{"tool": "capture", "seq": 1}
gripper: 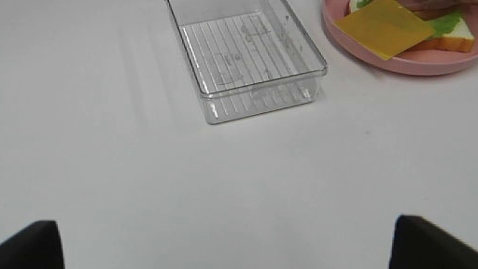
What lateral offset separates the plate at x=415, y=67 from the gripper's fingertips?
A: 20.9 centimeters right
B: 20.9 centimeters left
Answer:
A
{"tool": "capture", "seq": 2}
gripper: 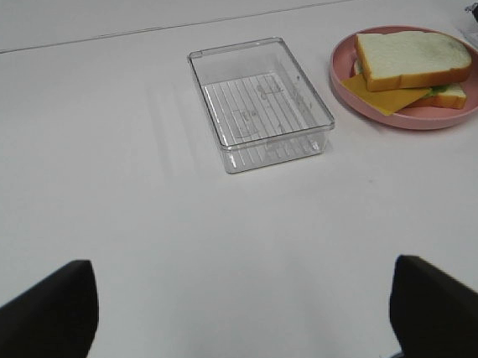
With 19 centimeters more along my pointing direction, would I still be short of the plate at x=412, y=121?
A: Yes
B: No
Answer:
A
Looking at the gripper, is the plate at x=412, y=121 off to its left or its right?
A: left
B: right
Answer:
B
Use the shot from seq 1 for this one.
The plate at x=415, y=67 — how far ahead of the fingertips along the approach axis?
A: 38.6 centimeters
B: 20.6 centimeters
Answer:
A
